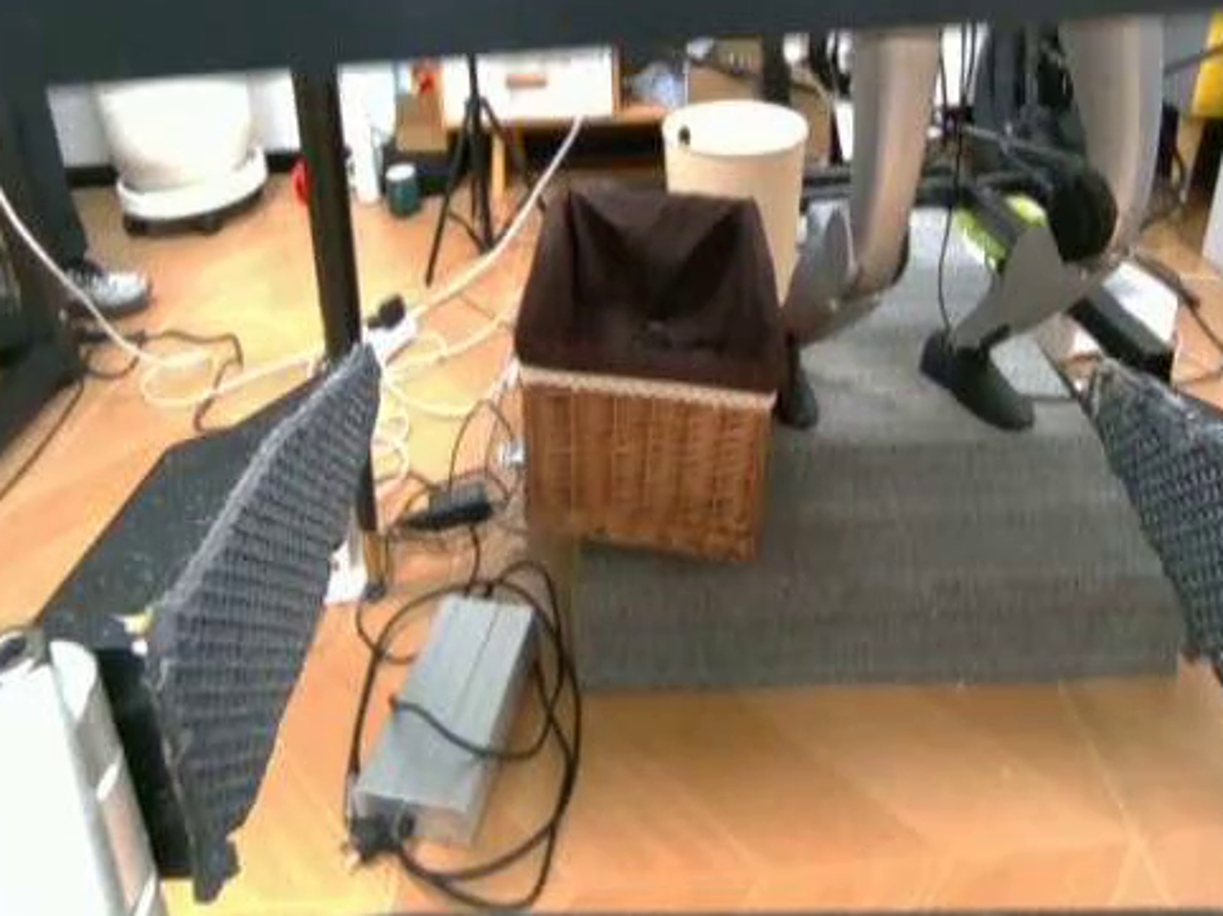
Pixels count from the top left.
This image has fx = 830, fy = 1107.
<question>How long is the wicker basket please? Use centimetres.</question>
<answer>29.5 centimeters.</answer>
